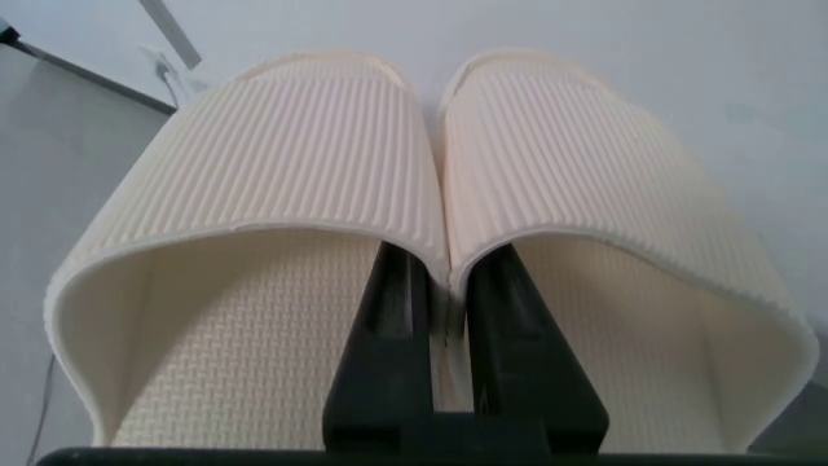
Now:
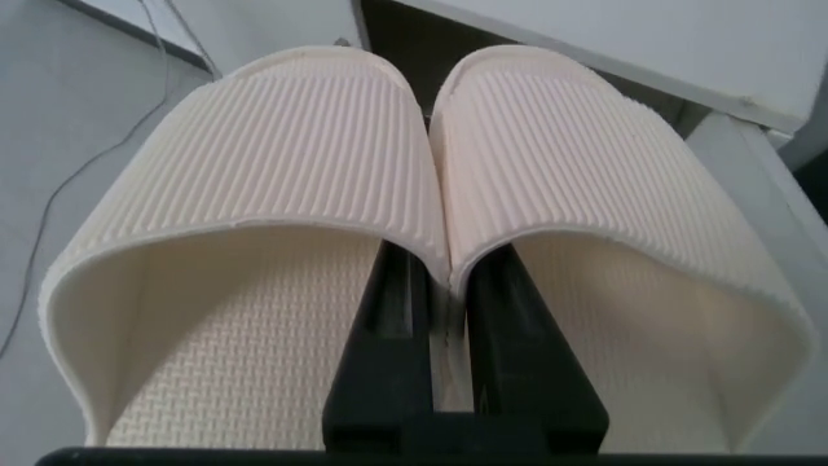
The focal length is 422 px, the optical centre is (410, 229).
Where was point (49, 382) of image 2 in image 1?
out of view
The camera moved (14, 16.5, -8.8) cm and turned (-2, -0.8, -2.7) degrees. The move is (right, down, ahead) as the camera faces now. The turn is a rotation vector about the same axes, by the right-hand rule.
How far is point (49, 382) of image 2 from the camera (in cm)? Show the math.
Same point in image 1: out of view, so can't triangulate
Depth: about 102.9 cm
